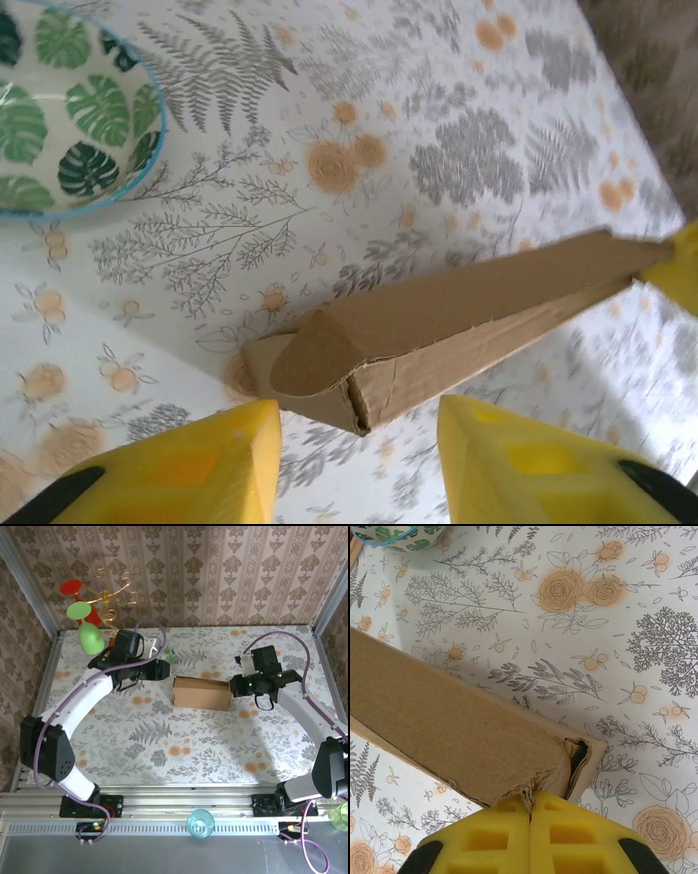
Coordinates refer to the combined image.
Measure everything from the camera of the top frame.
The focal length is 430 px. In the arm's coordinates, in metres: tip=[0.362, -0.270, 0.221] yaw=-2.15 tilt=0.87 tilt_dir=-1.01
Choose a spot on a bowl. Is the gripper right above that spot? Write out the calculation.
Bowl: at (66, 120)
Where the gripper would land: (218, 408)
Gap right in the picture ≈ -0.109 m
Gap up in the picture ≈ 0.168 m
Picture right, in the arm's axes = (cos(yaw), sin(yaw)) = (cos(-2.15), sin(-2.15)) = (-0.547, -0.837)
Picture up, in the arm's axes = (-sin(yaw), cos(yaw)) = (0.837, -0.547)
Move = gap right × picture right + gap up × picture up = -0.109 × (-0.547, -0.837) + 0.168 × (0.837, -0.547) = (0.200, -0.001) m
Goal = tip + move = (0.362, -0.270) + (0.200, -0.001) = (0.562, -0.271) m
Length of the move = √(0.200² + (-0.001)²) = 0.200 m
Lined up (within 0.02 m)? 0.200 ≥ 0.02, so no
